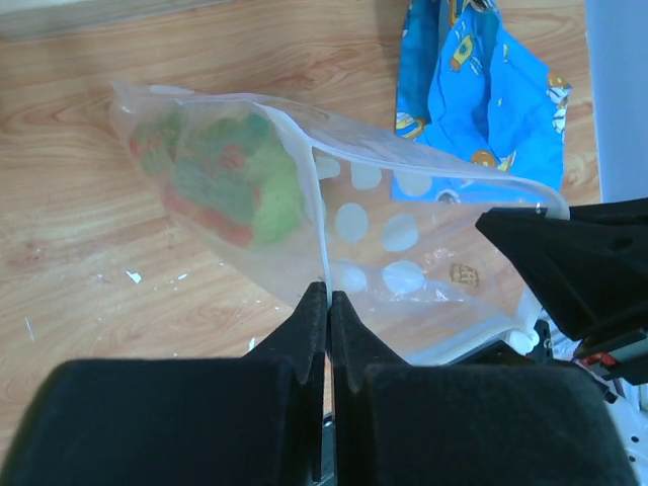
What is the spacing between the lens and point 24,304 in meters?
0.335

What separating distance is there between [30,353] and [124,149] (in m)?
0.197

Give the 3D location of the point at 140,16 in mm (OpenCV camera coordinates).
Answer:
(-161, -195, 331)

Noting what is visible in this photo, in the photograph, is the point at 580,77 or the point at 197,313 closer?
the point at 197,313

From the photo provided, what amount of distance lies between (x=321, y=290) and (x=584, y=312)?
0.457 feet

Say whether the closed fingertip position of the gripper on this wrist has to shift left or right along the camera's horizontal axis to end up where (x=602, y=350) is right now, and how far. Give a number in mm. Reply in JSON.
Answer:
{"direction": "right", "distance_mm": 125}

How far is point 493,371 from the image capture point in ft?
0.111

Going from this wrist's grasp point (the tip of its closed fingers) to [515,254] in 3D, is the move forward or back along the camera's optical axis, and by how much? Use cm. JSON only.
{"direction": "forward", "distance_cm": 6.3}

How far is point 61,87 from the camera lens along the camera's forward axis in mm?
321

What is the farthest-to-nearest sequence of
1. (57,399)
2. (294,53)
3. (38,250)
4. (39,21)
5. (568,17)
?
(568,17) > (294,53) > (38,250) > (39,21) > (57,399)

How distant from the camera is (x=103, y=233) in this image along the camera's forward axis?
1.145 feet

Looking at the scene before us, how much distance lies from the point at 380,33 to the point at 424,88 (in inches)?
2.93

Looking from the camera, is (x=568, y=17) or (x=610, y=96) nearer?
(x=568, y=17)

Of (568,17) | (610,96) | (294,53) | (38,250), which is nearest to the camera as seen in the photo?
(38,250)

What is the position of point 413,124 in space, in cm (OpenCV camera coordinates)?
(9.4, -13.8, 44.4)

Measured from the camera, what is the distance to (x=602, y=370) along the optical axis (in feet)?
0.598

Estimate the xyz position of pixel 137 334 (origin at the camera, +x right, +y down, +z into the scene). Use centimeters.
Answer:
(-18.3, 8.3, 37.2)

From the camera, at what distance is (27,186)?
0.323m

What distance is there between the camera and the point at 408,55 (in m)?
0.425

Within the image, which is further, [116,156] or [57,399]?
[116,156]

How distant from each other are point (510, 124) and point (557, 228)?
334 millimetres

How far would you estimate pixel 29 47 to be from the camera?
310 millimetres

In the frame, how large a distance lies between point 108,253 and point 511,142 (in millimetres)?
455

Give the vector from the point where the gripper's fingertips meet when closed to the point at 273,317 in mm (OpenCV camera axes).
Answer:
(-59, 56, 270)

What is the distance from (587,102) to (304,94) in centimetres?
41.4

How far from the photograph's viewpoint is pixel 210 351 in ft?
1.312

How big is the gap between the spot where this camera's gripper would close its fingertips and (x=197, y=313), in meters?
0.277
